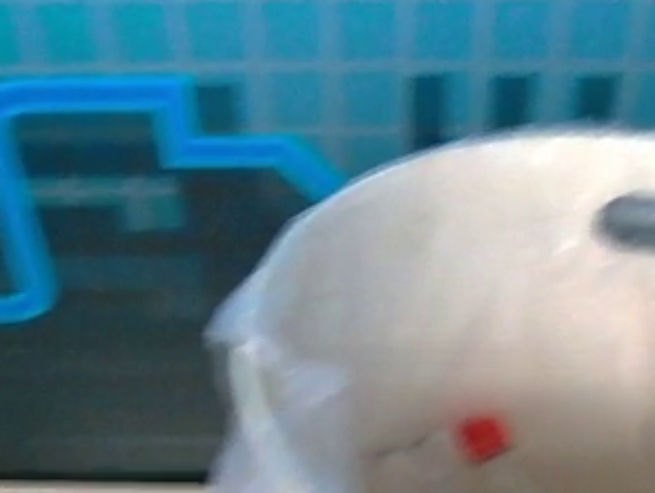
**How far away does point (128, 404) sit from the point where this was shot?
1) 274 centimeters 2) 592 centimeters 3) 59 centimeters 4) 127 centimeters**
3)

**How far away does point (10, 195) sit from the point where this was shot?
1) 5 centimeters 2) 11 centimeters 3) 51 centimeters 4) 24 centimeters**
3)

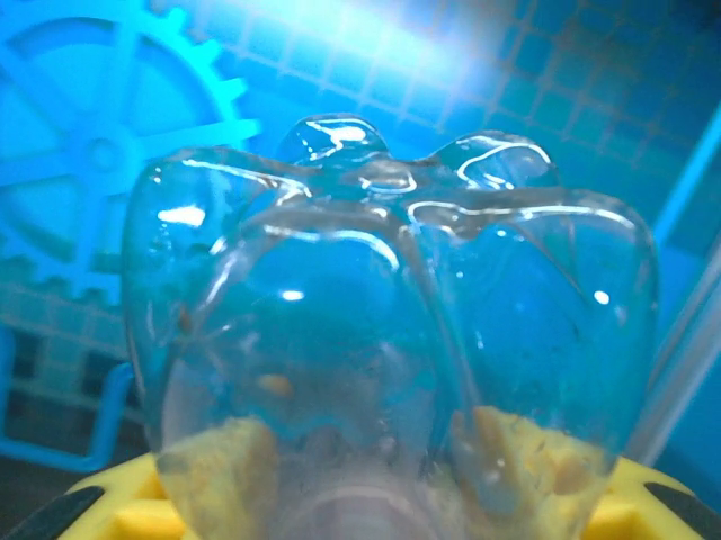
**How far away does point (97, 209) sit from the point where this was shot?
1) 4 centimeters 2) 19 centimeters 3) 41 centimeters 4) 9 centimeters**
3)

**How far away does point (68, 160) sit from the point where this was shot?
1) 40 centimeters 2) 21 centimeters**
1)

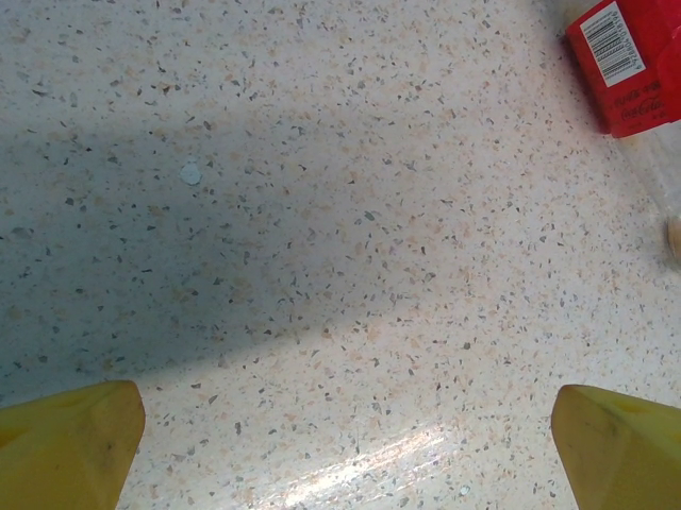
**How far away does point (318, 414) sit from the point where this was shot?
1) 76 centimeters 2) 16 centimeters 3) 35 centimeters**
2)

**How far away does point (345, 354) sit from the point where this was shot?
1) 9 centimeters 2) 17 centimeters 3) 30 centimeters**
2)

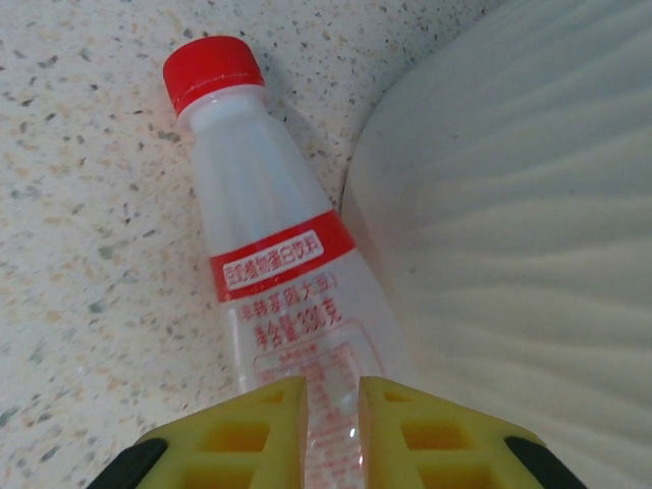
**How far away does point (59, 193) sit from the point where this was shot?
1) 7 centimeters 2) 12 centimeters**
2)

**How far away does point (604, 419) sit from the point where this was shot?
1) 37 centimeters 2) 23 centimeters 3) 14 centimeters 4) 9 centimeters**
4)

